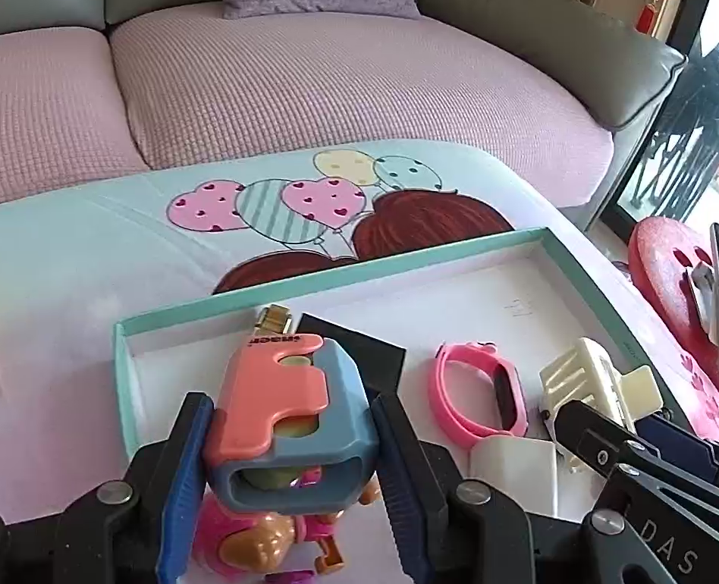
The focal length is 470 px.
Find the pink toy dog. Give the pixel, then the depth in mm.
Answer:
(245,540), 142 mm

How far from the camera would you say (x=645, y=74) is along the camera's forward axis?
0.697 m

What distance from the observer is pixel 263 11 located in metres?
0.642

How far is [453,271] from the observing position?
0.980 ft

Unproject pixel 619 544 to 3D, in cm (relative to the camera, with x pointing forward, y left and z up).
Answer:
(6.5, -4.8, -4.4)

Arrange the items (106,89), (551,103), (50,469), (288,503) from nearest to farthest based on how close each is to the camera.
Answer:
(288,503) < (50,469) < (106,89) < (551,103)

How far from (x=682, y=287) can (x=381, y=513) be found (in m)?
0.392

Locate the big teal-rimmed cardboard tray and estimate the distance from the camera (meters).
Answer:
[123, 365], 0.190 meters

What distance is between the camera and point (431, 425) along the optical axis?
0.231 metres

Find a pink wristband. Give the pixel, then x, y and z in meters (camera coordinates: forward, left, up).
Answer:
[476, 392], at (0.250, -0.066, -0.055)

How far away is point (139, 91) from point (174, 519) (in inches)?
21.39

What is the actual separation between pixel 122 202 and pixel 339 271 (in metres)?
0.170

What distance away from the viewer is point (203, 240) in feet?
0.928

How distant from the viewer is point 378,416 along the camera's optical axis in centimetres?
11.0

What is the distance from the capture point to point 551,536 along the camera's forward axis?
74 mm

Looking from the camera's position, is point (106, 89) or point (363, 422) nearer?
point (363, 422)

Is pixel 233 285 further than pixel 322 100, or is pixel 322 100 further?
pixel 322 100

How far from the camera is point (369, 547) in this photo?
184mm

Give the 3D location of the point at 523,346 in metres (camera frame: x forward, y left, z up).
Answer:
(0.279, -0.104, -0.034)

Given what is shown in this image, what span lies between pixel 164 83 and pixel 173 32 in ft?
0.617
